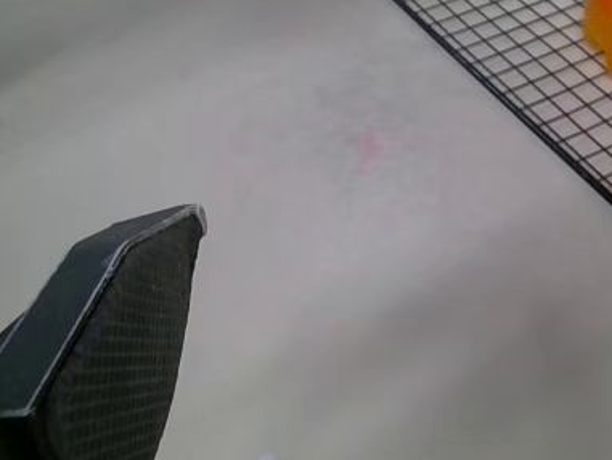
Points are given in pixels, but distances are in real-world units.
(1) What's the straight distance from the point at (142, 58) over to the point at (71, 327)? Reply in plain English.
Solution: Just about 0.282 meters.
(2) The point at (489, 266) or the point at (71, 327), farther from camera? Reply in plain English.
Solution: It would be the point at (489, 266).
(3) Distance of the point at (164, 362) from the lens? Reply in plain English.
Solution: Somewhere near 0.087 meters.
(4) Which one is more in the foreground, the point at (251, 168) or the point at (103, 50)? Reply in plain English.
Solution: The point at (251, 168) is in front.
(5) hey which is further back, the point at (142, 58) or the point at (177, 240)
Reply in plain English.
Solution: It's the point at (142, 58).
